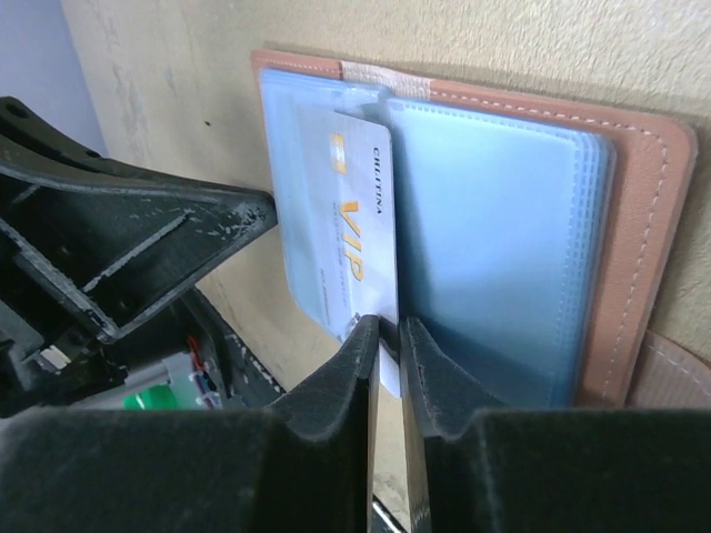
The real-world distance between the spot at (110, 215) and the spot at (430, 242) is approximately 13.5cm.
The picture puts the spot at (503, 185) at a depth of 9.9cm.
Comparing the spot at (476, 34) with the spot at (127, 399), the nearer to the camera is the spot at (476, 34).
The spot at (457, 120) and the spot at (110, 215) differ in depth, and the closer of them is the spot at (457, 120).
distance from the spot at (127, 399) to the spot at (432, 176) is roughly 64.7cm
Relative to the camera, the spot at (432, 176) sits at a depth of 11.7cm.
The spot at (430, 242) has a depth from the camera of 12.6cm.
